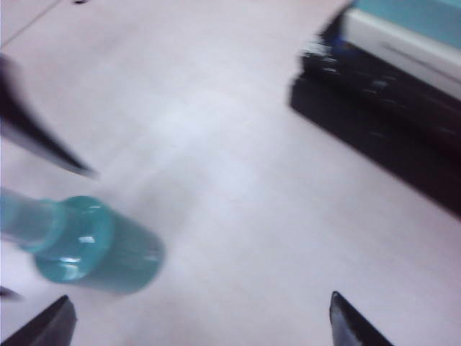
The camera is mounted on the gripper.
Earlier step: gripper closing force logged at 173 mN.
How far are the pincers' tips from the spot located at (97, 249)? 9.9 centimeters
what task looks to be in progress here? The gripper seems to be handling or approaching an object on a pale surface, though the exact task isn't clear.
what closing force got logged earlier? The logged gripper closing force was 173 mN.
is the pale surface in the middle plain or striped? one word Plain
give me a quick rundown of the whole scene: A blurry view of a pale, slightly pinkish surface. A teal rounded object sits at the left near dark pointed shapes that are probably gripper fingers, and a dark block with white and teal layers on top is at the upper right. Another dark tip pokes in at the bottom edge.
